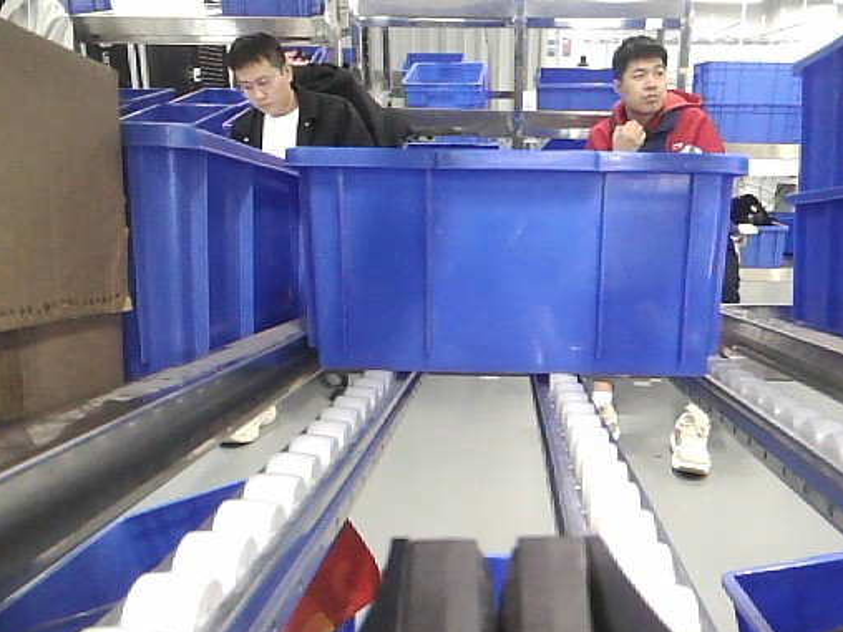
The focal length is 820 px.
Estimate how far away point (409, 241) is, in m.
0.638
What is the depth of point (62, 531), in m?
0.352
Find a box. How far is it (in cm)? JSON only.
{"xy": [40, 186], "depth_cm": 42.3}
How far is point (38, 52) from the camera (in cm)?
41.6
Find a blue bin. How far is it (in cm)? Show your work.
Position in the image: (515, 261)
Opposite edges: (306, 259), (723, 263)
Apparent size = √((723 - 306)² + (263 - 259)²) = 417 px
Actual size ≈ 32.9 cm
Depth = focal length · actual size / apparent size = 820 · 32.9 / 417 = 64.7 cm
